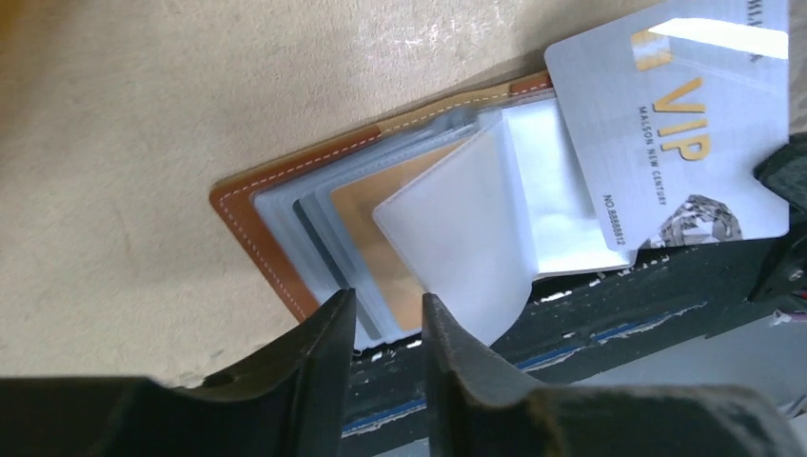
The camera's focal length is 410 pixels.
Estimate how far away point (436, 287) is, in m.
0.156
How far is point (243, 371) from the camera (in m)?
0.077
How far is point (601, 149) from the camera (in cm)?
13.6
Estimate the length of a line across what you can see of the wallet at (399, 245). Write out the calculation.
True size ≈ 12.2 cm
Edge pixels: (276, 291), (583, 177)
Size in the image = √((583 − 276)² + (291 − 177)²) = 327 px
